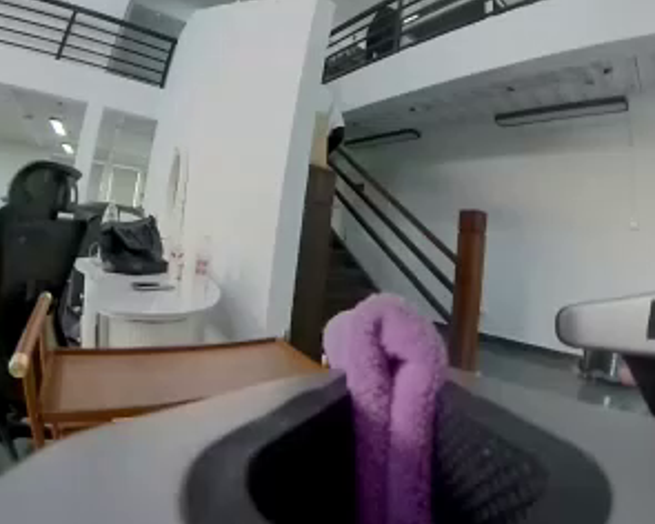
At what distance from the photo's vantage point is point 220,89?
1861mm

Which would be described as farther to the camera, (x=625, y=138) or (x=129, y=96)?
(x=129, y=96)

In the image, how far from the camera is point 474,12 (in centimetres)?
208.7

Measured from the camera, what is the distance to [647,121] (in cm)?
186.3

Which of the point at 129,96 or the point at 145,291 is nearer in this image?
the point at 145,291

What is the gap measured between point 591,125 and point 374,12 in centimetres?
249.2

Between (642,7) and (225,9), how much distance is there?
2.913 m

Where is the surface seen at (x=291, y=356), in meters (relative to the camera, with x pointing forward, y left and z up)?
(0.900, 0.096, -0.251)

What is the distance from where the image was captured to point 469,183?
3.190 m

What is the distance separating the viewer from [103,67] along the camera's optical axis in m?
3.373

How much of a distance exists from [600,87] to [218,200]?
3012 millimetres

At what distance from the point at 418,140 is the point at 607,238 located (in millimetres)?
2307

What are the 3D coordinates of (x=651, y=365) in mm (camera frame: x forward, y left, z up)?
(124, -161, -61)

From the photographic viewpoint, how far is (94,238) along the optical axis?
4.219 feet

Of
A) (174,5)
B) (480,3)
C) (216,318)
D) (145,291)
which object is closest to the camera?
(145,291)

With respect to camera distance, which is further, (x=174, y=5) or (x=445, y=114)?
(x=174, y=5)

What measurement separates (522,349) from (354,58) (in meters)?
3.502

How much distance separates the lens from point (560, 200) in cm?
251.7

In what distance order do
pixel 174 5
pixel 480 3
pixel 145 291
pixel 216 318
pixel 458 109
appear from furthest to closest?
pixel 174 5 > pixel 458 109 > pixel 480 3 > pixel 216 318 > pixel 145 291

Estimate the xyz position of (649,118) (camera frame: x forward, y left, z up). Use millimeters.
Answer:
(1845, -2656, 1125)

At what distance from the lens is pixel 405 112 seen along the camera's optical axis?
125.21 inches

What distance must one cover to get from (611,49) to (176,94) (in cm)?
375.5

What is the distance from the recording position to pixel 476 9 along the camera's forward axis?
6.790 ft
